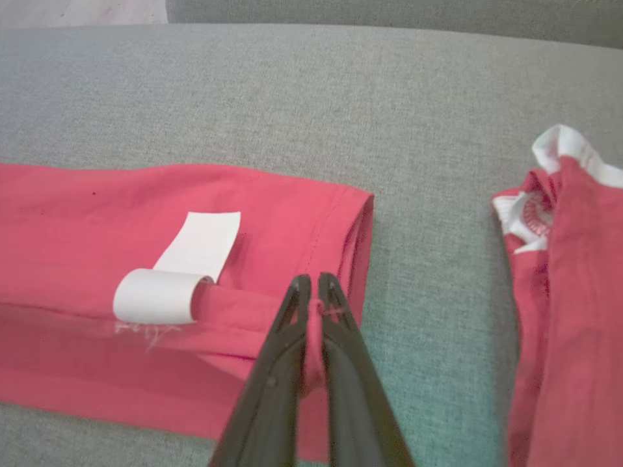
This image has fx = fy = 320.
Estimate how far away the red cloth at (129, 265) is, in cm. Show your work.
Physical size ~ 12.4 cm
Opposite edges: (125, 423), (133, 170)
Apparent size = sqrt((133 - 125)**2 + (423 - 170)**2) = 253 px
Distance = focal length * physical size / apparent size = 320 * 12.4 / 253 = 15.7 cm
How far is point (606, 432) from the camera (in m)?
0.10
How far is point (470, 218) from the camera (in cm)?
15.9
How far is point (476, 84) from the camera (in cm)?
19.7
